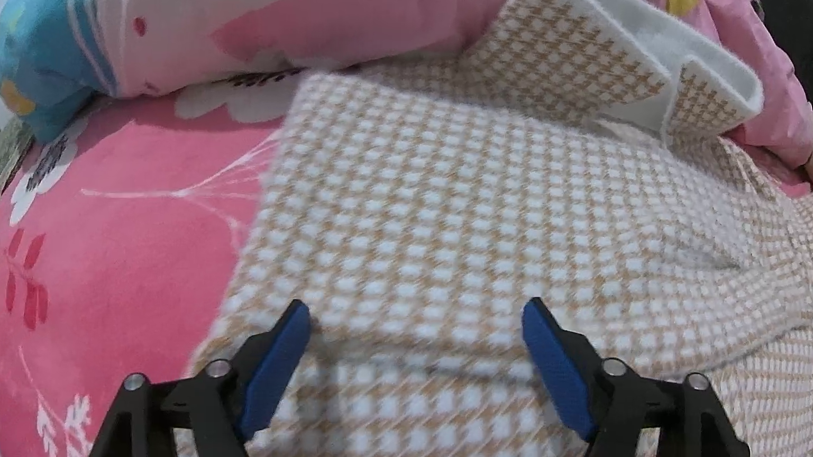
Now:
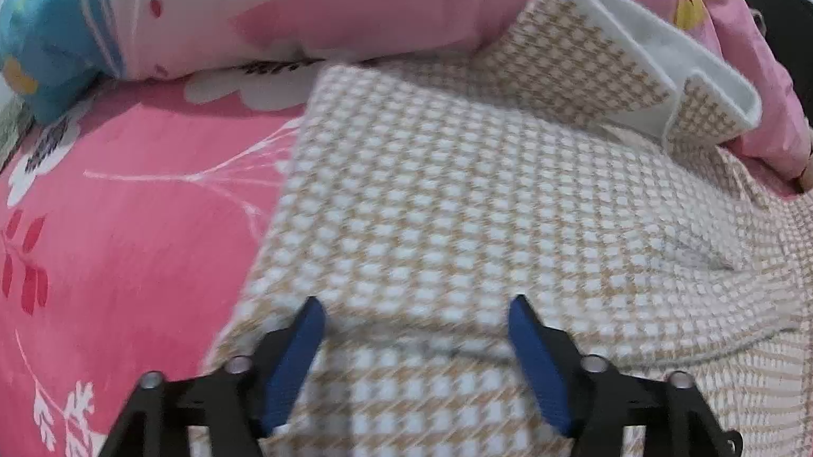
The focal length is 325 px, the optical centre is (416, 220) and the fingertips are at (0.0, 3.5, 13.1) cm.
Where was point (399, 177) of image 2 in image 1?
[377, 186]
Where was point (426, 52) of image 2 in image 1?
[409, 54]
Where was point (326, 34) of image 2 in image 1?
[305, 42]
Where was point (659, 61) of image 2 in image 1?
[652, 49]
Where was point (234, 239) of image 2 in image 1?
[216, 254]
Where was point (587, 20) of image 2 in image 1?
[572, 10]
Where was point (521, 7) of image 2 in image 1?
[503, 1]
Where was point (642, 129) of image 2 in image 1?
[639, 123]
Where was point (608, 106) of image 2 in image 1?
[600, 100]
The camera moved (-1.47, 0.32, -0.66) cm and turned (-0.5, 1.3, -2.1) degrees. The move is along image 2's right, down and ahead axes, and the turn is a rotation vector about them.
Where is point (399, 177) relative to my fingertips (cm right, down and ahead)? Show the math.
In image 1: (377, 186)
Lens distortion: small
With the camera's turn undone = (377, 186) rotated by (0.5, -1.3, 2.1) degrees = (371, 181)
Parallax in x = 371 - 399 = -28 px
Pixels from centre = 371 - 416 = -45 px
Depth = (focal length * move right - pixels from centre * move ahead) / parallax = (325 * (-1.47) - (-45) * (-0.66)) / (-28) = (-477.75 - 29.7) / (-28) = -507.45 / (-28) = 18.1 cm
Right of the camera = (x - centre x) * depth / focal length = (399 - 416) * 18.1 / 325 = -0.9 cm
Down from the camera = (y - centre y) * depth / focal length = (177 - 220) * 18.1 / 325 = -2.4 cm
Offset = (right, down, depth) - fingertips = (-0.9, -2.4, 18.1) - (0.0, 3.5, 13.1) = (-0.9, -5.9, 5.0) cm
Between the fingers? no
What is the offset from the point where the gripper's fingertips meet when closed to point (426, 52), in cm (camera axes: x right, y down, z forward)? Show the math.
In image 1: (409, 54)
Lens distortion: too large to triangulate
Depth by eye ≈ 24.7 cm
Right of the camera ≈ 0.9 cm
Down from the camera ≈ -14.2 cm
Offset = (right, down, depth) - fingertips = (0.9, -14.2, 24.7) - (0.0, 3.5, 13.1) = (0.9, -17.7, 11.6) cm
Between the fingers? no
